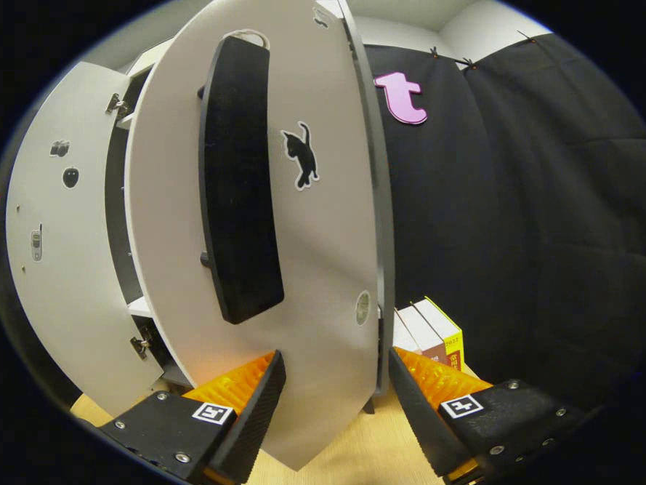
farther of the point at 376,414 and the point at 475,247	the point at 475,247
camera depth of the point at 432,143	70.8 cm
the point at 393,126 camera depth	71.0 cm
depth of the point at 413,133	70.9 cm
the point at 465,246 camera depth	72.4 cm
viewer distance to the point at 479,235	71.4 cm
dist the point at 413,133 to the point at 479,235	49.3 cm
